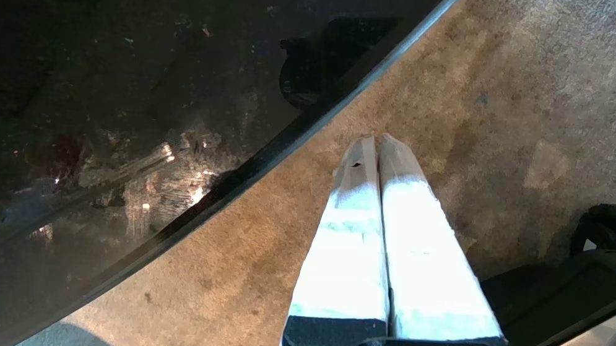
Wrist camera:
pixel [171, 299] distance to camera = 60.0cm
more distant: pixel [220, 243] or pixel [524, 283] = pixel [220, 243]
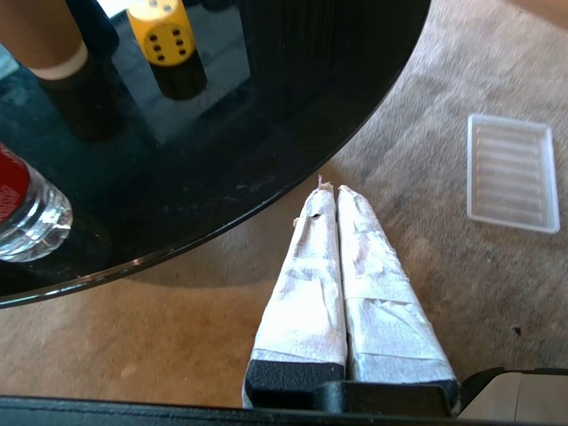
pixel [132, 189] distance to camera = 32.3cm
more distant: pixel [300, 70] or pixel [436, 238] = pixel [436, 238]
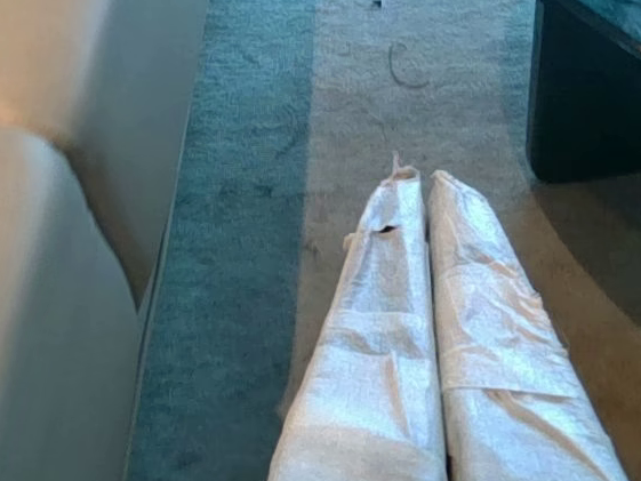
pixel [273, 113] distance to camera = 104.3cm
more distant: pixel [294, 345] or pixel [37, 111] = pixel [294, 345]
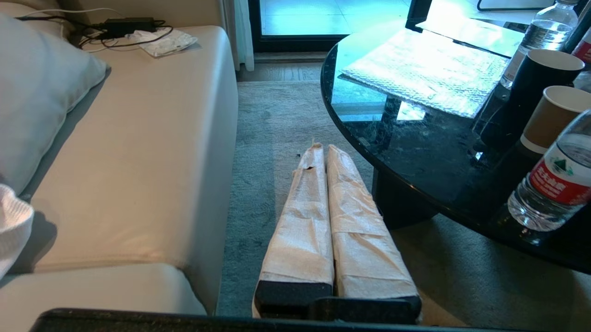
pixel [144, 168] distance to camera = 48.5cm
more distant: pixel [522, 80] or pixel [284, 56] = pixel [284, 56]
